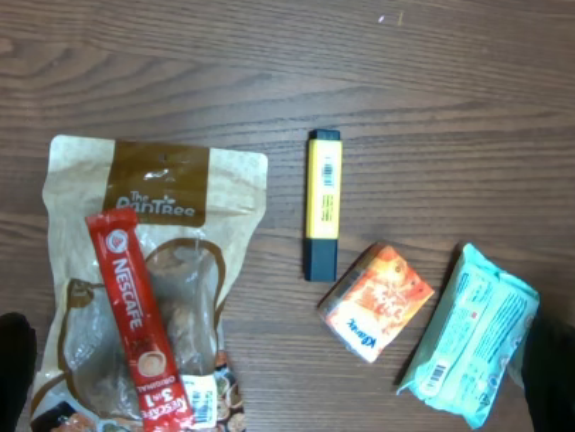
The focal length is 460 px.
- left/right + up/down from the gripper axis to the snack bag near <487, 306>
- Aligning the claw with the snack bag near <487, 306> in the gripper's own frame takes 170 millimetres right and 178 millimetres down.
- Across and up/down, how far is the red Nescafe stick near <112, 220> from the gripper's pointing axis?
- To center the red Nescafe stick near <112, 220> on the tool axis, the gripper moves 107 millimetres left and 89 millimetres down.
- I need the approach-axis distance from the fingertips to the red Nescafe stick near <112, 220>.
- For the fingertips to be even with the red Nescafe stick, the arm must advance 193 millimetres.
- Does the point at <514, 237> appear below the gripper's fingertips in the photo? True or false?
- False.
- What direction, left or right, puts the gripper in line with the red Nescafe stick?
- Aligning the TCP with the red Nescafe stick requires a shift to the left.
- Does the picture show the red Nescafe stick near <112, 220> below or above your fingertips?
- The red Nescafe stick near <112, 220> appears above the fingertips in the picture.
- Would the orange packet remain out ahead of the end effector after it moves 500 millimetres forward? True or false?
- False
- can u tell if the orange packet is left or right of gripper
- Measured against the claw, the orange packet lies right.
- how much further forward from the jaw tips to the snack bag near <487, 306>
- In the pointing direction, the distance still to close between the jaws and the snack bag near <487, 306> is 209 millimetres.
